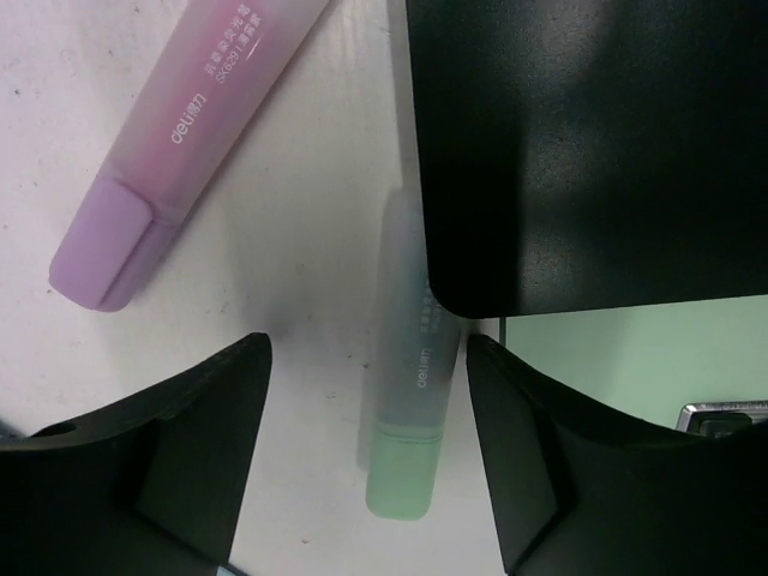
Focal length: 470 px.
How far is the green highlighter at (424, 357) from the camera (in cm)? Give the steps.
True size ≈ 2.6 cm
Endpoints: (375, 354), (454, 360)
Size in pixels = √((454 - 375)² + (360 - 354)²) = 79 px
Distance = focal length × true size / size in pixels = 470 × 2.6 / 79 = 15.5 cm
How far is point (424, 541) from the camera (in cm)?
20.3
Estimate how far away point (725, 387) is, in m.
0.153
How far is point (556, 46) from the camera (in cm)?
10.8
